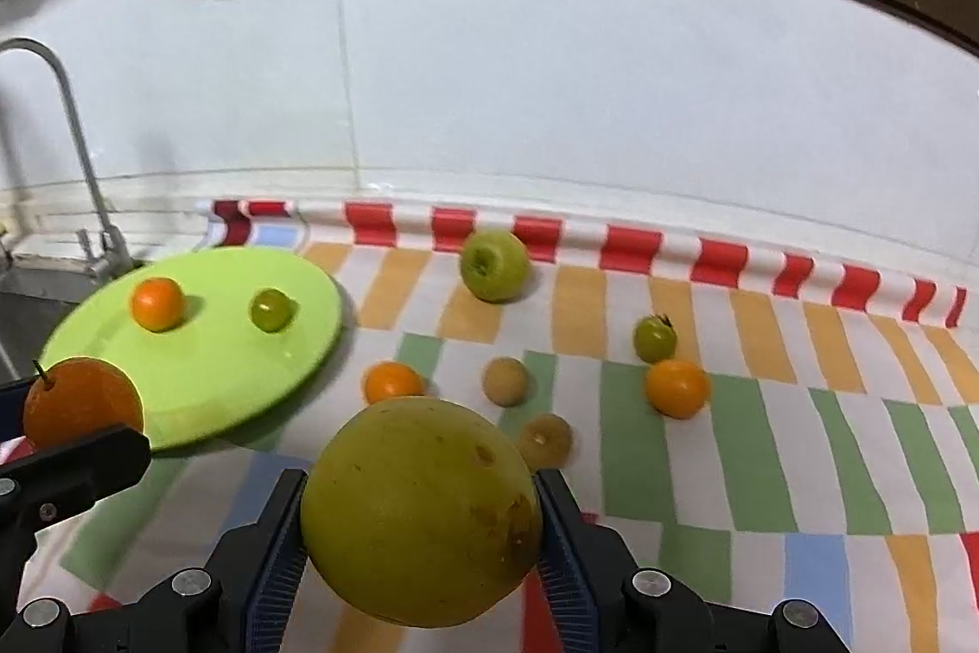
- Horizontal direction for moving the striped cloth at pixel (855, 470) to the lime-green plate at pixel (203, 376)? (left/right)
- left
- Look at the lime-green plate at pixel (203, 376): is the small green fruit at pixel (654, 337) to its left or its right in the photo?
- right
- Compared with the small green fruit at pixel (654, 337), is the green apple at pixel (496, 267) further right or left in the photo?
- left
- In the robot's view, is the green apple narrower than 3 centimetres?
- no
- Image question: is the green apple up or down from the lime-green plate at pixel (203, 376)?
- up
